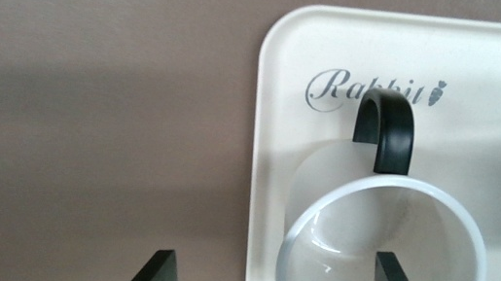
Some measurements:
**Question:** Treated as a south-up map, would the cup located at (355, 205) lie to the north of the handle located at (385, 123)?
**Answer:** yes

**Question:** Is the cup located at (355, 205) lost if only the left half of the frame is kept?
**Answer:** yes

